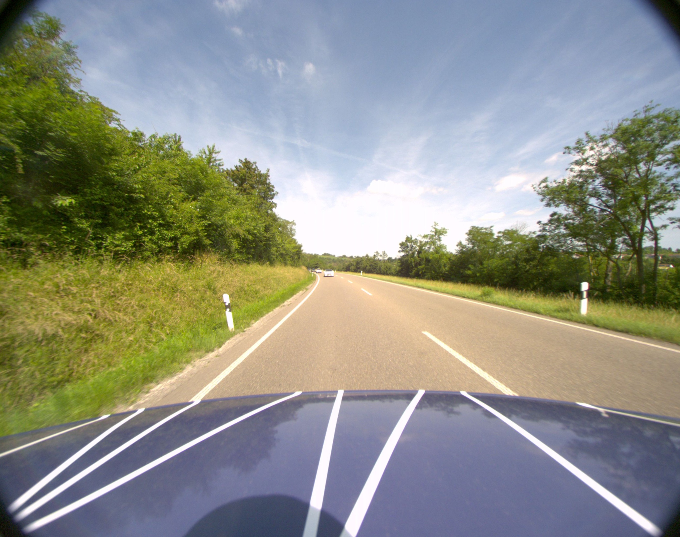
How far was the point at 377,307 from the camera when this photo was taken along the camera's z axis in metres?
9.80

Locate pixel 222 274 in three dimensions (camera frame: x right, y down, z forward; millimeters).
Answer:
(-6254, 159, 12525)

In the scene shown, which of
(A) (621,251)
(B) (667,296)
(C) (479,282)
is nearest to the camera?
(B) (667,296)

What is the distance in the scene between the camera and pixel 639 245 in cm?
2008

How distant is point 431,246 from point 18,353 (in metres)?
47.8

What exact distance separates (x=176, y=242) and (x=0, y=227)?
540cm

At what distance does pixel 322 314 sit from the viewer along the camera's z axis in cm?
867

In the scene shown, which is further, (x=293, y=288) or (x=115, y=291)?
(x=293, y=288)

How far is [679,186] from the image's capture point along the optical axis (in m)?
14.8

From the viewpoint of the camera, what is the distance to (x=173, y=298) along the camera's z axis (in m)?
7.57

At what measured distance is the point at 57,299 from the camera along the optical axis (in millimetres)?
5104

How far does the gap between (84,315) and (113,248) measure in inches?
128

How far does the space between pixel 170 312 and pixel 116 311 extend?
116cm

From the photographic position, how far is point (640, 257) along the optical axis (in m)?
20.3

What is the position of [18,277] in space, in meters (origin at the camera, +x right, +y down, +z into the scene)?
(-6.72, 0.14, 4.96)

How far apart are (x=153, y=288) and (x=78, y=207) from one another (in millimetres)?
2864

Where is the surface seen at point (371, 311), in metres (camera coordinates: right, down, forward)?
(1.16, 1.52, 9.05)

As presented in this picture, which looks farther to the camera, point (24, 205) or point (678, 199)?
point (678, 199)

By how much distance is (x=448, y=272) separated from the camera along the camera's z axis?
4395cm

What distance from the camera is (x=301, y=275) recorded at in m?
31.6

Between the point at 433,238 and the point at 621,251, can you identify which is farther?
the point at 433,238

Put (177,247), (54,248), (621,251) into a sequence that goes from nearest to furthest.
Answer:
(54,248), (177,247), (621,251)

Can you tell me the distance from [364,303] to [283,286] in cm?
1084
